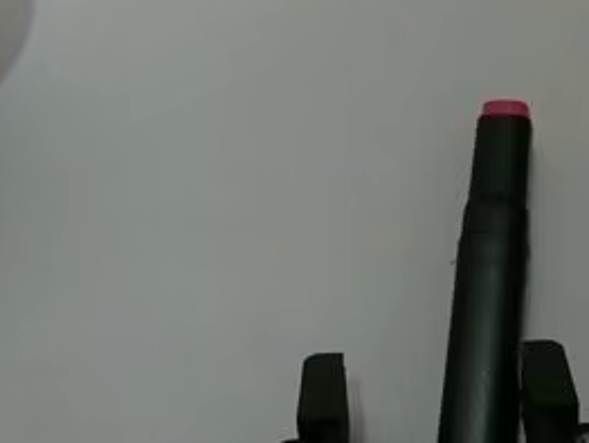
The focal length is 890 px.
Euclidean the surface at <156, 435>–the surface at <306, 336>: 4.0 cm.
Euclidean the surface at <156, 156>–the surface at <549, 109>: 10.7 cm.
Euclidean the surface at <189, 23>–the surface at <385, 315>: 10.1 cm.
